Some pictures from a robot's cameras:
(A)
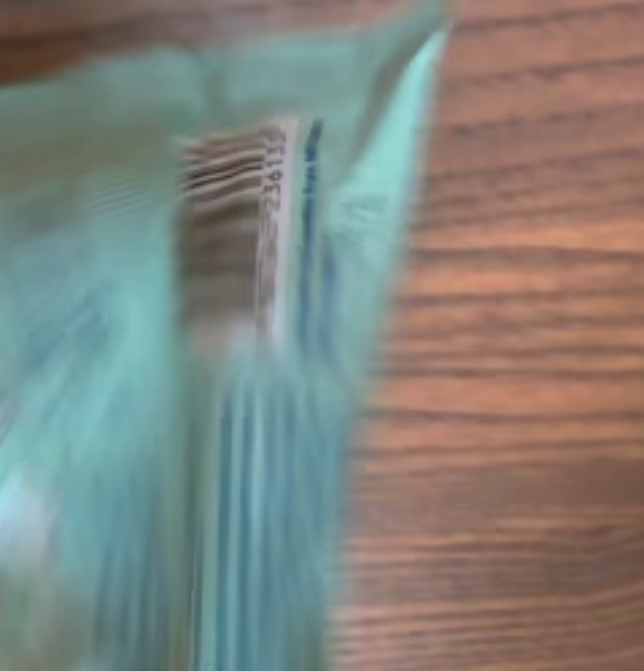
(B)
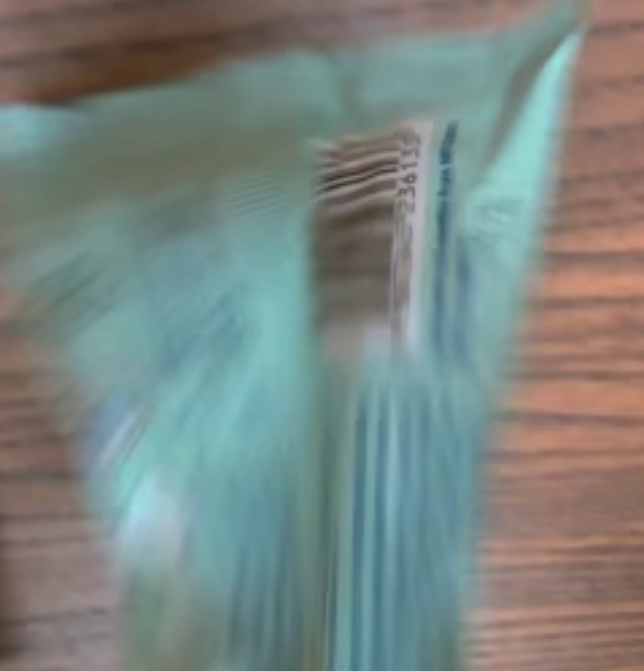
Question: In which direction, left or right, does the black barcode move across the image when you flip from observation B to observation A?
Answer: left

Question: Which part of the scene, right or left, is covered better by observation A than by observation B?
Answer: right

